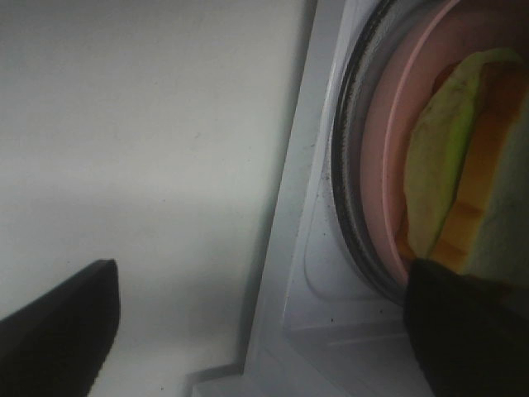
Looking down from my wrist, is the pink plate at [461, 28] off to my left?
nope
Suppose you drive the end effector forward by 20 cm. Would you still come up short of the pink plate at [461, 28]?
nope
